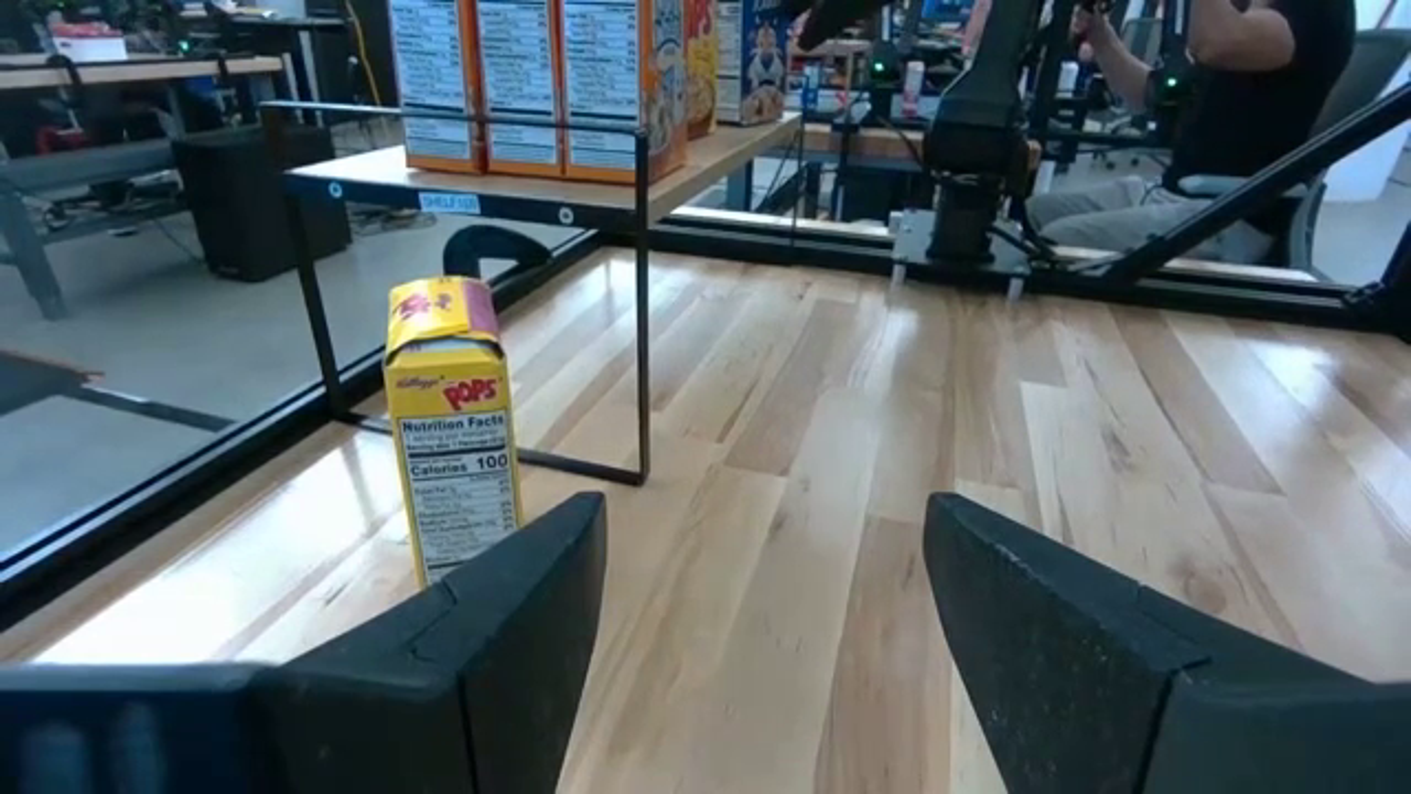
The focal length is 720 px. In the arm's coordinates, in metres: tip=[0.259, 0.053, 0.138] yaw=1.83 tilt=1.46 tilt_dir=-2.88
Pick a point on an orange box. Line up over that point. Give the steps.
Orange box: at (625, 34)
Spot straight below the gripper: below the image
Gap right in the image ≈ -0.051 m
Gap up in the image ≈ 0.269 m
Image right, in the arm's axes = (cos(yaw), sin(yaw)) = (cos(1.83), sin(1.83)) = (-0.256, 0.967)
Image up, in the arm's axes = (-sin(yaw), cos(yaw)) = (-0.967, -0.256)
Move = gap right × image right + gap up × image up = -0.051 × (-0.256, 0.967) + 0.269 × (-0.967, -0.256) = (-0.247, -0.118) m
Target = tip + move = (0.259, 0.053) + (-0.247, -0.118) = (0.012, -0.065) m
Distance to move = √((-0.247)² + (-0.118)²) = 0.274 m
Already lined up (within 0.02 m)? 0.274 ≥ 0.02, so no
